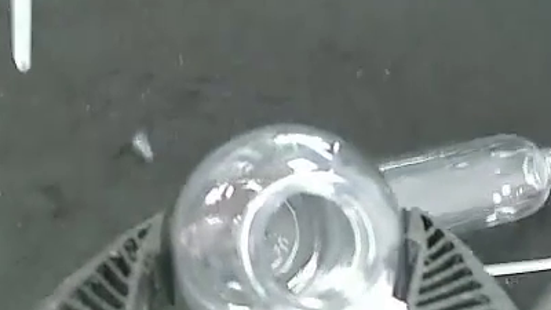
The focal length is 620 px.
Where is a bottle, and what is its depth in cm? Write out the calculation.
Location: (482, 182)
Endpoints: (471, 141), (489, 226)
Apparent span = √((489 - 471)² + (226 - 141)²) = 87 px
Physical span ≈ 4.3 cm
Distance = focal length × physical span / apparent span = 620 × 4.3 / 87 = 30.6 cm
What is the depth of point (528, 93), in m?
0.35
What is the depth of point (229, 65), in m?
0.33
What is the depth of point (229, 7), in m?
0.35
